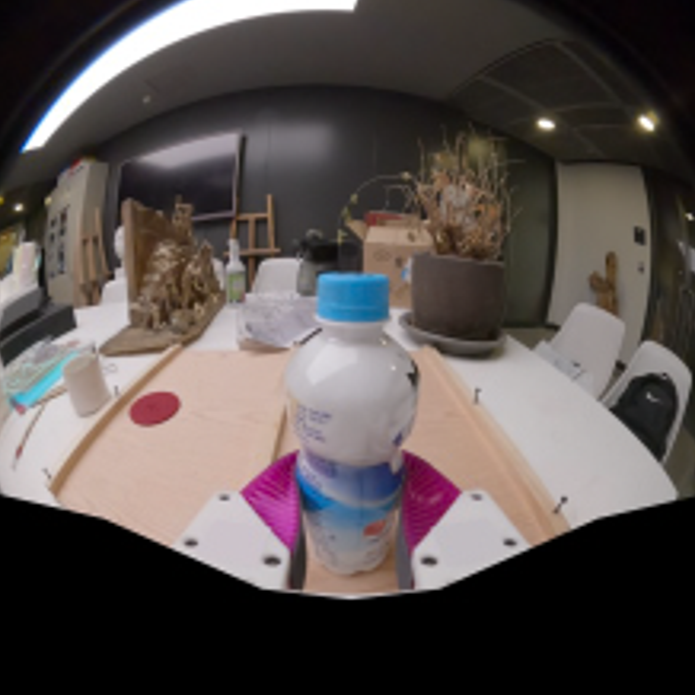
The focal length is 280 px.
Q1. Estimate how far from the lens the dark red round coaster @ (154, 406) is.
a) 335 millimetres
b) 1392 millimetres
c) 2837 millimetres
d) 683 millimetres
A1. a

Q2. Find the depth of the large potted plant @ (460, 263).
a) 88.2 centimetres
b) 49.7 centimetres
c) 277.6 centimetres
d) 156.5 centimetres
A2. b

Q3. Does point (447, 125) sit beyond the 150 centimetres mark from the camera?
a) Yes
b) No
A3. a

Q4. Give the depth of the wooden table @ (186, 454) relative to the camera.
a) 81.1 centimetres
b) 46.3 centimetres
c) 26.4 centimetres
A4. c

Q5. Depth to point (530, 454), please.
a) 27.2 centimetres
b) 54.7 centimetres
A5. a

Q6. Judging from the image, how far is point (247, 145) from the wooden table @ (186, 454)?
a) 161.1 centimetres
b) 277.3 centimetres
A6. b

